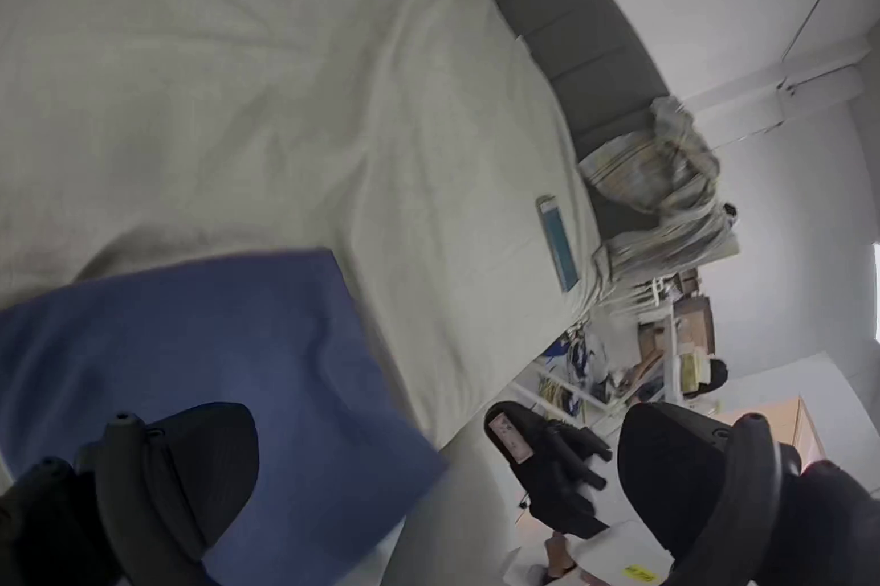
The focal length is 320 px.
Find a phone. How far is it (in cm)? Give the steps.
Position in the image: (549, 210)
Opposite edges: (544, 195), (571, 288)
Size in pixels = sqrt((571 - 544)^2 + (288 - 195)^2) = 97 px
Actual size: about 17.0 cm
Depth = focal length * actual size / size in pixels = 320 * 17.0 / 97 = 56.1 cm
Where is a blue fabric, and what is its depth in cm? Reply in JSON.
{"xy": [260, 332], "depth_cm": 15.6}
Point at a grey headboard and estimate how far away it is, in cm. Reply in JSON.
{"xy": [587, 49], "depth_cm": 63.3}
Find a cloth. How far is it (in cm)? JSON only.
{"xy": [663, 171], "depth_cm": 55.2}
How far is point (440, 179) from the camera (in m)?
0.34
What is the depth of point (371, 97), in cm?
28.4
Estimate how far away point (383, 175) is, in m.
0.28
